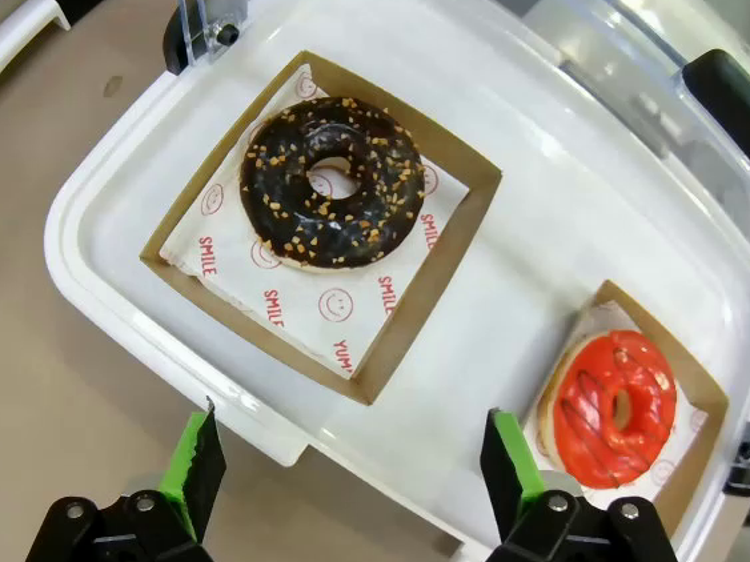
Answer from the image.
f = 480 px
Query: Which edge of the image, left or right, should be trimmed inward to remove the red glazed donut at (x=605, y=410) while keeping the chocolate donut at (x=312, y=231)?
Result: right
Query: If the items were numbered upward starting from the bottom of the picture, which of the chocolate donut at (x=312, y=231) or the red glazed donut at (x=605, y=410) gets the smaller number?
Result: the red glazed donut
Query: In OpenGL-style texture coordinates with v = 0 at the bottom of the image, which has the smaller v, the chocolate donut at (x=312, y=231) or the red glazed donut at (x=605, y=410)?
Result: the red glazed donut
Query: If you cut out the chocolate donut at (x=312, y=231) and the red glazed donut at (x=605, y=410) and pasted them in a row reversing their left-to-right order, which would be leftmost, the chocolate donut at (x=312, y=231) or the red glazed donut at (x=605, y=410)?
Result: the red glazed donut
